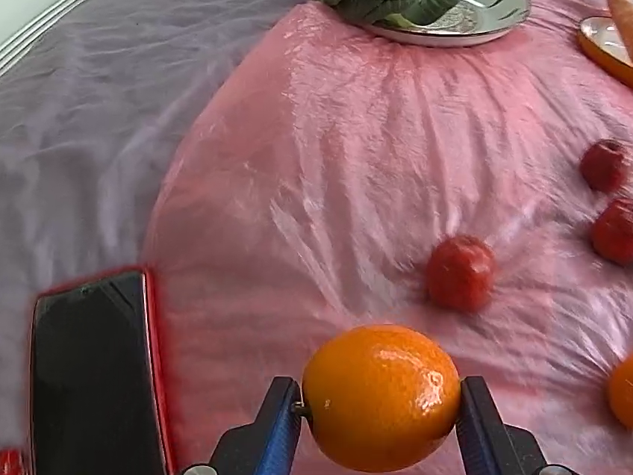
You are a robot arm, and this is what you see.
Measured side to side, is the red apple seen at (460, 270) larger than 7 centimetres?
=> No.
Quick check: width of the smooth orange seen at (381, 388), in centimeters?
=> That'd be about 3.7 centimetres.
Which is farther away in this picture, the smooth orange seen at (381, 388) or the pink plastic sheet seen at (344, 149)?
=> Looks like the pink plastic sheet.
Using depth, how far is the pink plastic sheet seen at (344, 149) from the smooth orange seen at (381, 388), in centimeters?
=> My estimate is 16.5 centimetres.
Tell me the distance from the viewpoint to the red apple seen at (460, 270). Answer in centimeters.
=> About 18.9 centimetres.
